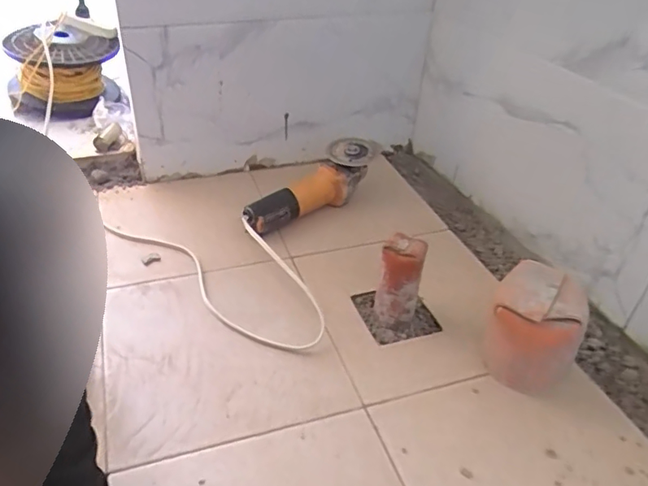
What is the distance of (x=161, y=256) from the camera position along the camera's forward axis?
815 millimetres

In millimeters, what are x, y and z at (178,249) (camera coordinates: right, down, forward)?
(-240, 10, 832)

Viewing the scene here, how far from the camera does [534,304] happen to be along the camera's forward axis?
624 mm

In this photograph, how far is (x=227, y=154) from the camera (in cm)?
100.8

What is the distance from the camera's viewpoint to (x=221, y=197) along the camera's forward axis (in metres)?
0.998

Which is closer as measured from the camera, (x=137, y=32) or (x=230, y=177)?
(x=137, y=32)

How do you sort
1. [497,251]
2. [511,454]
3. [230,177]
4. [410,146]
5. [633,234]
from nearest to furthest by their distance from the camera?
[511,454], [633,234], [497,251], [230,177], [410,146]

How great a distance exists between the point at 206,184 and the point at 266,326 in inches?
16.21

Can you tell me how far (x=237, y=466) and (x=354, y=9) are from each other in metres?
0.756

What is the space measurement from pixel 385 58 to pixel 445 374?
2.031 ft

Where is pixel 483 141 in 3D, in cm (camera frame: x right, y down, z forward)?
(29.4, -18.9, 97.4)

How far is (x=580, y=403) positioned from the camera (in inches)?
25.70

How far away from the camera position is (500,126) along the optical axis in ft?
2.976

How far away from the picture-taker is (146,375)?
636 millimetres

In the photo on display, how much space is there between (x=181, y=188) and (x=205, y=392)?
493 mm

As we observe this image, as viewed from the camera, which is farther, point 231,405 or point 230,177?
point 230,177

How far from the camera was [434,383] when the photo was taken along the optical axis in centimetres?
66.0

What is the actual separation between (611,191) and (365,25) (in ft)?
1.633

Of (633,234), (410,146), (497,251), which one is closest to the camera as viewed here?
(633,234)

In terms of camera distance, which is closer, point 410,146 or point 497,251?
point 497,251

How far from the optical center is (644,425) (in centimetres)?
65.4

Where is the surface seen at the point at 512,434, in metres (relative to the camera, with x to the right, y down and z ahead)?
(0.217, 0.221, 0.608)

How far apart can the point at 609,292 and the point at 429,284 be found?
24.4cm
